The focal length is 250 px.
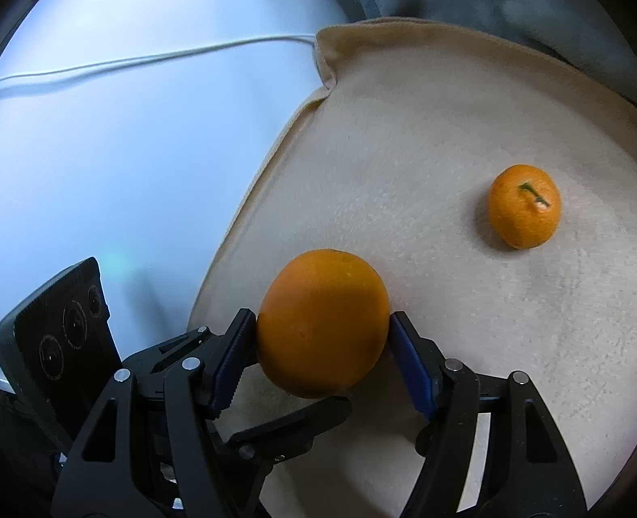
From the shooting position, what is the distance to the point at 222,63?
0.426ft

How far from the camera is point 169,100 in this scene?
127mm

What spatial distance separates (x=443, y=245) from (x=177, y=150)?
0.191 m

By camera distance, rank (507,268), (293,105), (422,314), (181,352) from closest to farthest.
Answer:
1. (507,268)
2. (422,314)
3. (181,352)
4. (293,105)

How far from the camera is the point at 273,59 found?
147mm

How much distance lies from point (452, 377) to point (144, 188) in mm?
222

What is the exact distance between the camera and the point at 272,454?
0.244 feet

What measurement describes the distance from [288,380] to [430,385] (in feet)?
0.194

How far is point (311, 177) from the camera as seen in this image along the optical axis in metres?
0.181

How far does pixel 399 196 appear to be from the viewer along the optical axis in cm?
13.4

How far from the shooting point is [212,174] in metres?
0.187

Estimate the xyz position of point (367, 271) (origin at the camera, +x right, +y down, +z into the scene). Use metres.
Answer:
(0.021, 0.005, 0.106)

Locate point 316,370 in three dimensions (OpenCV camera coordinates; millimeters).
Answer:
(-1, 45, 94)

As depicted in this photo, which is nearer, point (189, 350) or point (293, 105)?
point (189, 350)

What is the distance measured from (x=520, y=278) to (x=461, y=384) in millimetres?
62

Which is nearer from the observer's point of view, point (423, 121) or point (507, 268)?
point (507, 268)

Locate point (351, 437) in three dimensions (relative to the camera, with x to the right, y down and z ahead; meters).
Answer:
(0.021, 0.113, 0.128)

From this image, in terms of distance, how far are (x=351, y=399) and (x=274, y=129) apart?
0.211 meters

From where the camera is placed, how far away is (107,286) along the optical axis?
0.176 metres

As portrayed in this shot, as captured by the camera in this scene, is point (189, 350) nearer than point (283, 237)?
Yes

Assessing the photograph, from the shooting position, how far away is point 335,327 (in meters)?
0.094

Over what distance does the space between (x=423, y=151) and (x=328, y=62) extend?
12.2cm

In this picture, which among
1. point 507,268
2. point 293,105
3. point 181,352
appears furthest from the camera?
point 293,105
